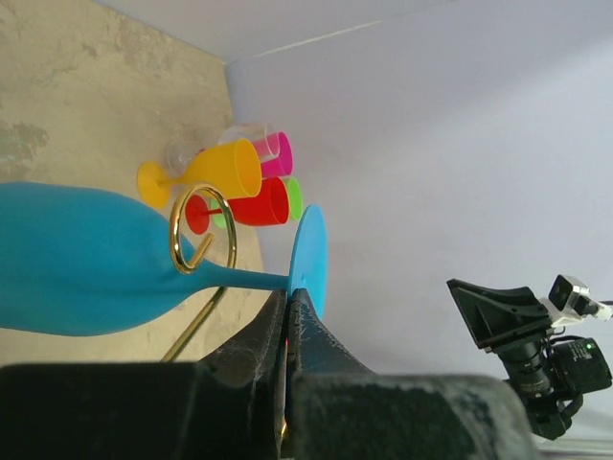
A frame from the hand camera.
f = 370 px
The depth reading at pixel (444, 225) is 33 in.
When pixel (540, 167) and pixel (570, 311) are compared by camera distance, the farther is pixel (540, 167).
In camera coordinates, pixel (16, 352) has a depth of 14 in.
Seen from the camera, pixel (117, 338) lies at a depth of 19 in.
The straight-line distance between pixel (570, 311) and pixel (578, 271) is 14 in.
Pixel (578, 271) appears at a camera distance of 31 in.
